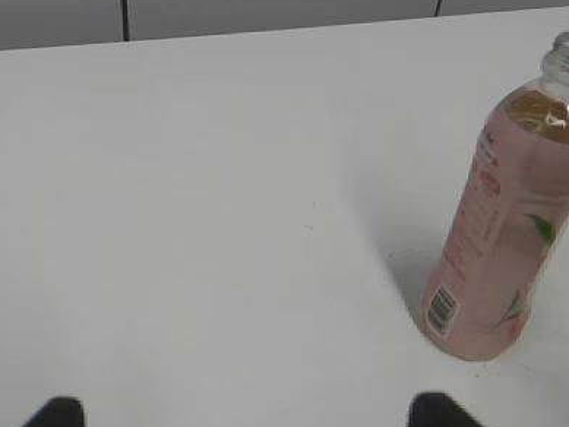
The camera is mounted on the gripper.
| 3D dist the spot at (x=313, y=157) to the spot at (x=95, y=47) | 21.6 centimetres. |
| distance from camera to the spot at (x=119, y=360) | 36.6 centimetres. |
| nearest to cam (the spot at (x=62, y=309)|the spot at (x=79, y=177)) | The spot at (x=62, y=309). |
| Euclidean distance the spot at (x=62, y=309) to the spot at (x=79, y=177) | 11.4 centimetres. |
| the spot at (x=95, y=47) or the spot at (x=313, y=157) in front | The spot at (x=313, y=157). |
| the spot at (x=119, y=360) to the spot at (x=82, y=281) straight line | 6.1 centimetres. |
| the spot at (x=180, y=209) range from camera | 45.8 centimetres. |
